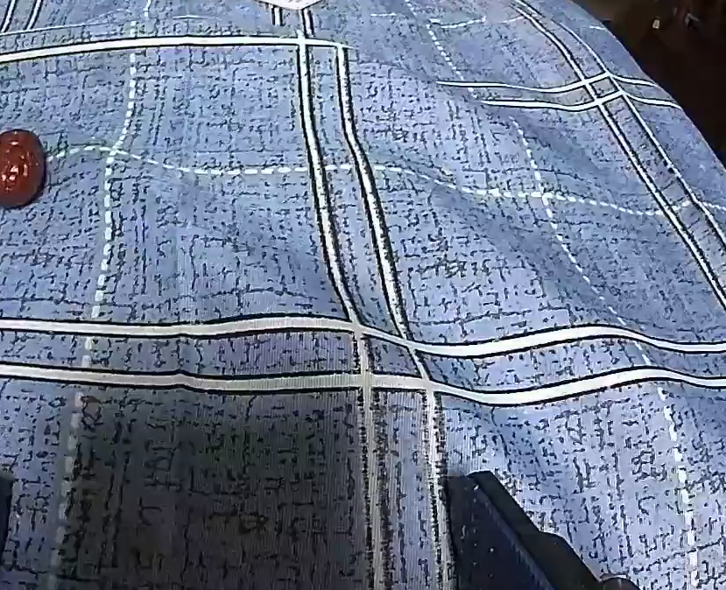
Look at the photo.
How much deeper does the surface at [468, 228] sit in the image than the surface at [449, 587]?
About 2.6 inches.

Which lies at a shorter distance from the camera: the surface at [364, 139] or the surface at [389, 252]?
The surface at [389, 252].

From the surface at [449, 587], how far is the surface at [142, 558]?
About 2.6 inches.

